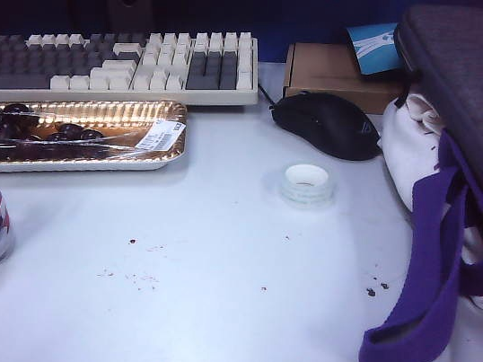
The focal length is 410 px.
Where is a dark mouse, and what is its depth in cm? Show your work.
Pixel: (324, 119)
Endpoints: (286, 97), (379, 152)
Apparent span = sqrt((379 - 286)^2 + (152 - 97)^2) = 108 px
Real span ≈ 11.6 cm
Depth = focal length * real span / apparent span = 410 * 11.6 / 108 = 44.0 cm
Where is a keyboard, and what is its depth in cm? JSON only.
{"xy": [208, 67], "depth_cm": 50.3}
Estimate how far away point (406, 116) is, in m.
0.360
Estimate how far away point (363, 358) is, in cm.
22.2
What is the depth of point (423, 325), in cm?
20.7
